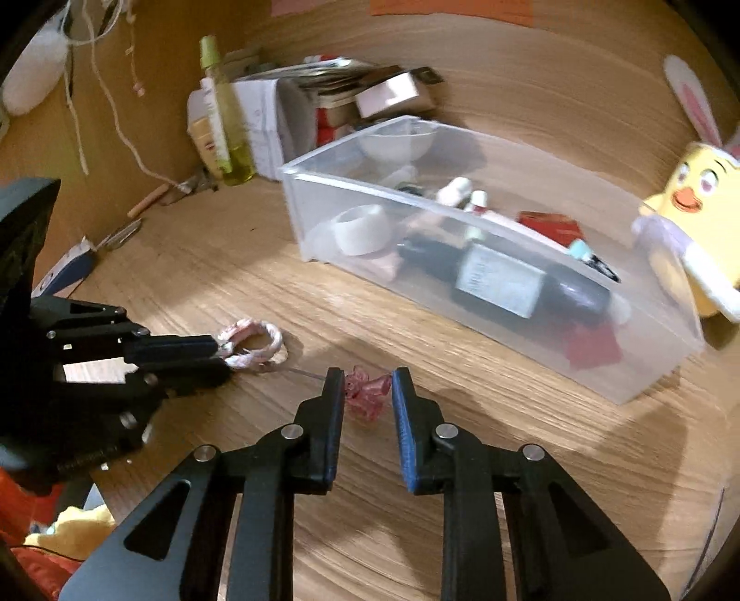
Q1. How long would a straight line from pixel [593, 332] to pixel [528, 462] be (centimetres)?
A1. 8.4

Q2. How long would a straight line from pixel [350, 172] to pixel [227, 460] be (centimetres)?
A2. 20.3

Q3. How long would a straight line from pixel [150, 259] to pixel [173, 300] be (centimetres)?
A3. 9.7

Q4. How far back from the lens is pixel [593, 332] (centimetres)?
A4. 10.5

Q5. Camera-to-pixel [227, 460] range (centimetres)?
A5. 6.8

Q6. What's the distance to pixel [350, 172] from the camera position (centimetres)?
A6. 20.3

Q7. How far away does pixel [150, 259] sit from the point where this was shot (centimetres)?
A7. 24.2

